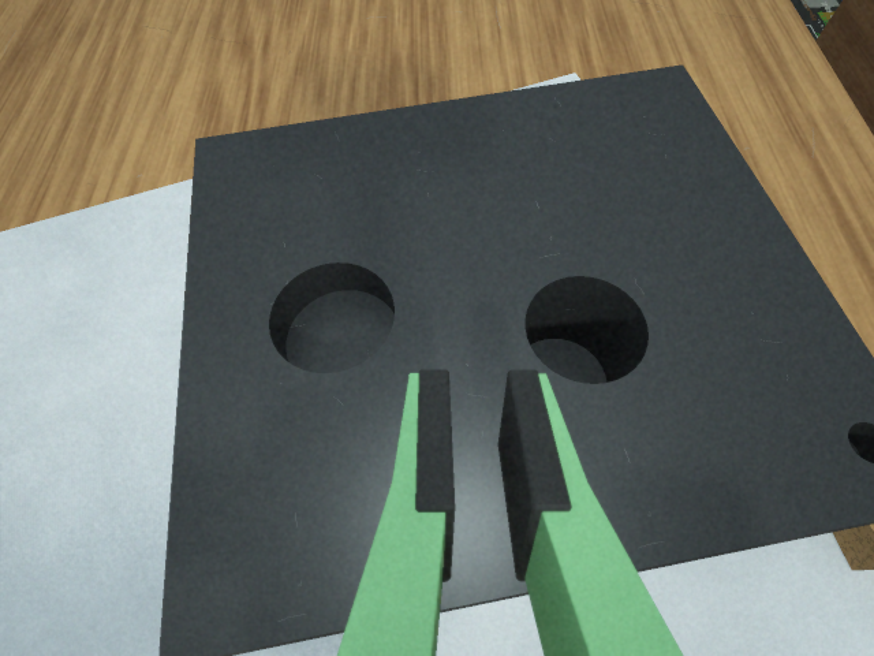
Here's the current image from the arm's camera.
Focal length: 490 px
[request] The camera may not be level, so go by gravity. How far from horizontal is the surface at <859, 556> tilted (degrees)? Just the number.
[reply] 90
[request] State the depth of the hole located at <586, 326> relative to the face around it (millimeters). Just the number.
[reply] 41
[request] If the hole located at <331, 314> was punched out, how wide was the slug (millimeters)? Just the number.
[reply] 36
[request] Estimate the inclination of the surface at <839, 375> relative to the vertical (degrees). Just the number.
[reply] 90
